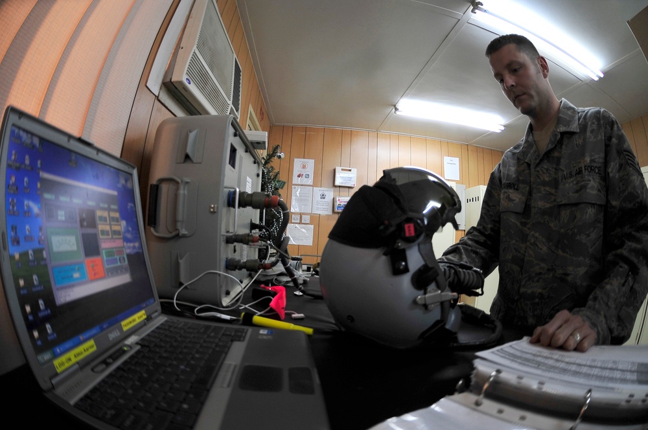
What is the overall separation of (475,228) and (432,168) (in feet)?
8.41

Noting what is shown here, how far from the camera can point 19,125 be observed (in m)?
0.24

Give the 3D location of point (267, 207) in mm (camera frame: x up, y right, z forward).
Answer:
(23, -174, 723)

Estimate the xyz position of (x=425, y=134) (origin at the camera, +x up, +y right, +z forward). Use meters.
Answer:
(1.06, 1.33, 3.09)

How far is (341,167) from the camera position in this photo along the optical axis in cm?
299

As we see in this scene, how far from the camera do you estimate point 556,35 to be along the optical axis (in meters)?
1.58

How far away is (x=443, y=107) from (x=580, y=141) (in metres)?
1.98

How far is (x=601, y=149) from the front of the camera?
696 mm

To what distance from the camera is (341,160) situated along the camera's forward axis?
9.86 ft

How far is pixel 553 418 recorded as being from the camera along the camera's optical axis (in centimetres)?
22

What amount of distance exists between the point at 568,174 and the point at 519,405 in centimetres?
81

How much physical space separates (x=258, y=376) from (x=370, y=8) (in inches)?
76.8

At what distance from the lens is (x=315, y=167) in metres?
2.98

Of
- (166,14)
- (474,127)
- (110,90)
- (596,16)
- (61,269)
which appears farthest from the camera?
(474,127)

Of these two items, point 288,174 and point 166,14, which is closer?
point 166,14

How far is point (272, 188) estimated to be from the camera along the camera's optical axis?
170 centimetres

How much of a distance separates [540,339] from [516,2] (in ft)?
6.36

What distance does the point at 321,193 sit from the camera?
116 inches

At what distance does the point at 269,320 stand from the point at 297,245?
2452 mm

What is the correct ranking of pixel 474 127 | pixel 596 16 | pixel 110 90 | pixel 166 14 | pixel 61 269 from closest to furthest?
pixel 61 269 < pixel 110 90 < pixel 166 14 < pixel 596 16 < pixel 474 127

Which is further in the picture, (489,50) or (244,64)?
(244,64)

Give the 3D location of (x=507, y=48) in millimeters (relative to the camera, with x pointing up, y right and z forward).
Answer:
(585, 644, 824)

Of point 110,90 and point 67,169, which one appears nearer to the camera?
point 67,169
